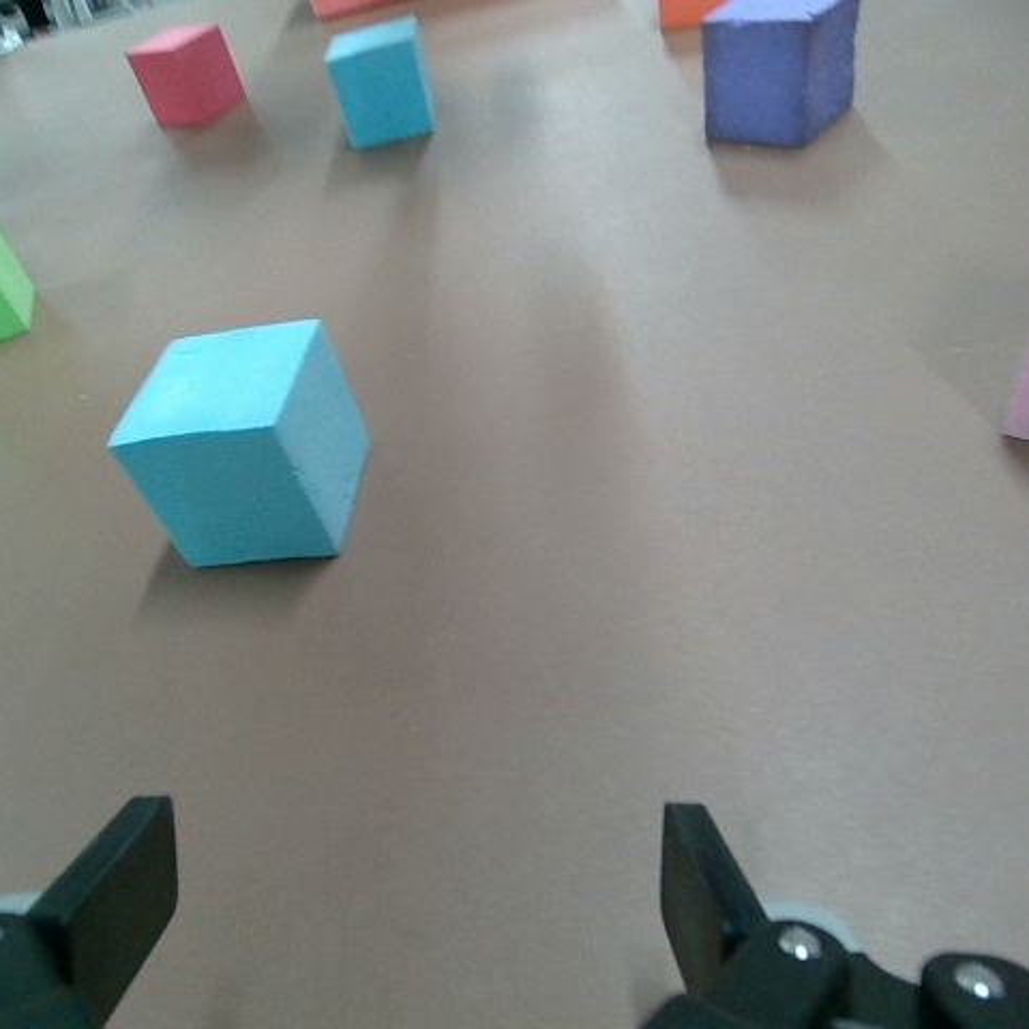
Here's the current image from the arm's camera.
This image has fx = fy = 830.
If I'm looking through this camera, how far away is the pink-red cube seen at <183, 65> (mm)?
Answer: Looks like 685 mm.
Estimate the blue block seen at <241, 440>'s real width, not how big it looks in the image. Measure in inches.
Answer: That'd be about 4 in.
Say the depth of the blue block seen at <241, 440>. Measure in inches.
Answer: It's 10 in away.
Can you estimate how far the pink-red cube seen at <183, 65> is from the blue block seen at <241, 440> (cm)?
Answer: Close to 58 cm.
